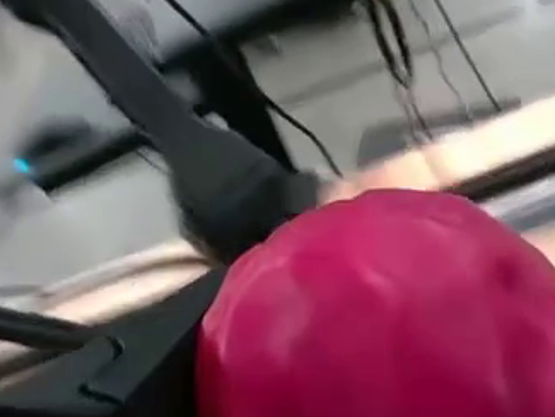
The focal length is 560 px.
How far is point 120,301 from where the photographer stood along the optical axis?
64.3 cm

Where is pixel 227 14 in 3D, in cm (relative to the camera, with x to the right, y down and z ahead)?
(-7.2, -28.8, 82.4)

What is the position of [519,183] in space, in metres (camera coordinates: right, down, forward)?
(0.228, -0.023, 0.501)

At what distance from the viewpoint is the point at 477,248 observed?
7.3cm

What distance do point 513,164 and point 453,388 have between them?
49.8 centimetres

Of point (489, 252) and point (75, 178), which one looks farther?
point (75, 178)

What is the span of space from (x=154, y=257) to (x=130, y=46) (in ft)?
0.996

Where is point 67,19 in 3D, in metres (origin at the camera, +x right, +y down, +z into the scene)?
(-0.164, -0.149, 0.448)

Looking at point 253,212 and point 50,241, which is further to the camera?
point 50,241

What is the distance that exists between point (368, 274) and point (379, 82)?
249.6 centimetres

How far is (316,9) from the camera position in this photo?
2.720ft

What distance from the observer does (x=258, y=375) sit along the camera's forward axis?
0.070 m

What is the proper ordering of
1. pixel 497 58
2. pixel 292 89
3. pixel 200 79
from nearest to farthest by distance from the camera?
pixel 200 79
pixel 497 58
pixel 292 89

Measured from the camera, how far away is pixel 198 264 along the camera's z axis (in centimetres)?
63.7

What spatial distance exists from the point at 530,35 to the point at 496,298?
2665 mm

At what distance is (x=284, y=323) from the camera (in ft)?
0.231

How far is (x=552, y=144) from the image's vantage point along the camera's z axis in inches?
20.80

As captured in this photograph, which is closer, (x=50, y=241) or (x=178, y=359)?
(x=178, y=359)

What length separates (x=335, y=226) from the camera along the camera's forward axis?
0.078 meters

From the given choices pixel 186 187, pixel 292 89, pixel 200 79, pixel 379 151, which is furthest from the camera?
pixel 292 89

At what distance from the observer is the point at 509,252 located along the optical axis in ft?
0.245
